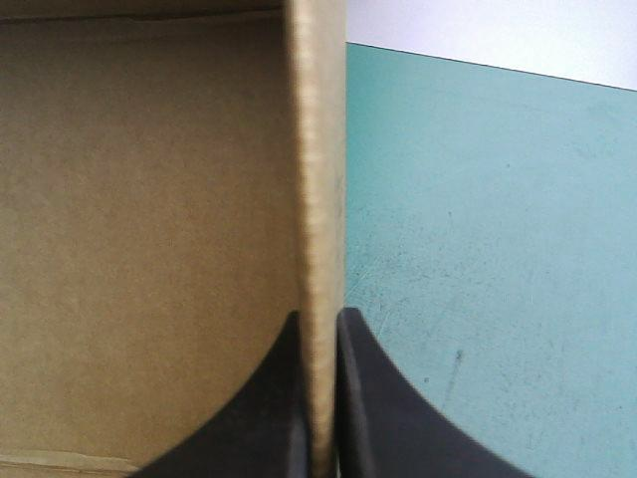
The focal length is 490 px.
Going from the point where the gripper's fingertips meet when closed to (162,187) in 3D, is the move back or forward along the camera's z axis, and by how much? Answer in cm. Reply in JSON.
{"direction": "forward", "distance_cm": 4.9}

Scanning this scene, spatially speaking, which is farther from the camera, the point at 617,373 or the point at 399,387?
the point at 617,373

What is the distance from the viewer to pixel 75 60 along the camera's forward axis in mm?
170

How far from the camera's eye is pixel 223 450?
0.07 metres

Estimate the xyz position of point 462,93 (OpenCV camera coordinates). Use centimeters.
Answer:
(17.5, -14.8, 59.5)

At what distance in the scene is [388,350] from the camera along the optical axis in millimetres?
457

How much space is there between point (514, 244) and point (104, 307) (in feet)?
1.37

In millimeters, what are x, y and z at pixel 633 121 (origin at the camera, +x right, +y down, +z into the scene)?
(352, -104, 553)

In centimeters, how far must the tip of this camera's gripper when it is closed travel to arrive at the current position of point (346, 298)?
36.7

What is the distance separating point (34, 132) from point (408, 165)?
1.409ft

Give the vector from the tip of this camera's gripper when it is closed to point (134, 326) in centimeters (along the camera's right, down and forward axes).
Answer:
(-6.8, 0.8, 5.7)

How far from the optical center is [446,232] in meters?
0.51

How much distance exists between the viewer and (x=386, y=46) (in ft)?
2.11

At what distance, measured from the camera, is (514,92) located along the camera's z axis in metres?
0.59

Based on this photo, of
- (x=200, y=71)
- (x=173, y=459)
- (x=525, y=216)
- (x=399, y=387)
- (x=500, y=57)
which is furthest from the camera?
(x=500, y=57)

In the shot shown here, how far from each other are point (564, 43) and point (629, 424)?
442 mm

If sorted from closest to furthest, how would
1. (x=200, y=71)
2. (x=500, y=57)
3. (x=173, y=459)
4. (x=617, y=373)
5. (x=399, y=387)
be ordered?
(x=173, y=459)
(x=399, y=387)
(x=200, y=71)
(x=617, y=373)
(x=500, y=57)

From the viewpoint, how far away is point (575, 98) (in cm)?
57.6

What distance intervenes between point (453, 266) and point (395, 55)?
0.973 ft

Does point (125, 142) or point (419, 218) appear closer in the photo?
point (125, 142)

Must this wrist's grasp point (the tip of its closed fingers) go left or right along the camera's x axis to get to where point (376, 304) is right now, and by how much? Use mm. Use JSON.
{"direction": "right", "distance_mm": 57}

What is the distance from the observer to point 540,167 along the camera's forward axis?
534mm

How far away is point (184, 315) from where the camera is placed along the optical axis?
0.18 meters

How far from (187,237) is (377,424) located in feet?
0.38

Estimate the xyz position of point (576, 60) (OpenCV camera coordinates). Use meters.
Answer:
(0.315, -0.189, 0.602)

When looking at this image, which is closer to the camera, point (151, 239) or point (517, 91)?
point (151, 239)

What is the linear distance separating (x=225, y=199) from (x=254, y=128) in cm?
2.6
